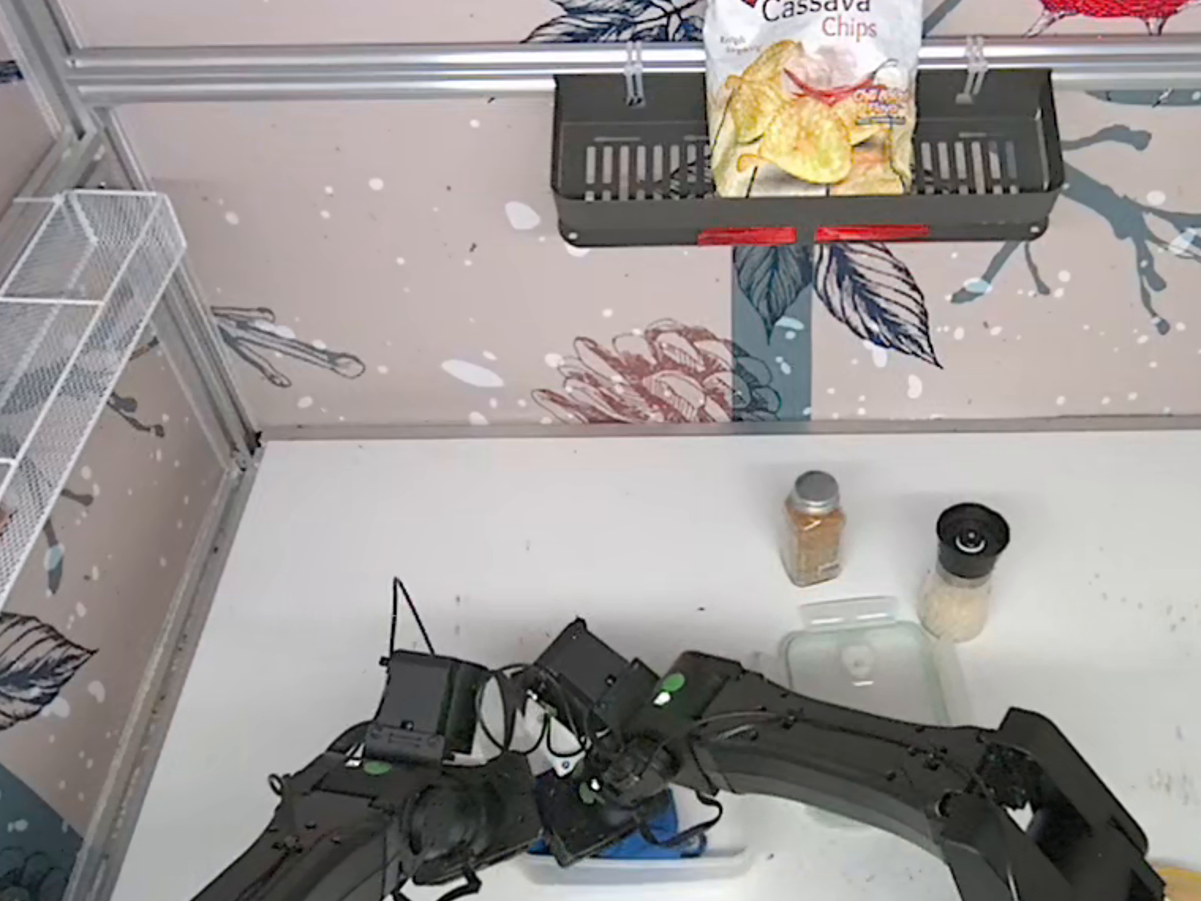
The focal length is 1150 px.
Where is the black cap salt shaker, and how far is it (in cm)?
(971, 538), 98.8 cm
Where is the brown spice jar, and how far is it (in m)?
(816, 516), 1.040 m
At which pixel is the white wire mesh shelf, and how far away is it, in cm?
(19, 364), 85.3 cm
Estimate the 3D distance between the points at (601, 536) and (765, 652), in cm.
21.1
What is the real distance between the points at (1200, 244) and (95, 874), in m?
1.172
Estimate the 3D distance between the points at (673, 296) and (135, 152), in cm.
50.3
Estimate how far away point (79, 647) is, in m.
0.995
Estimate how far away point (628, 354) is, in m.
1.226
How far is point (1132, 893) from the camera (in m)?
0.611
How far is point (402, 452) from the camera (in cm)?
121.4
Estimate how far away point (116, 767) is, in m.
1.036
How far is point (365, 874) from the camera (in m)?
0.594
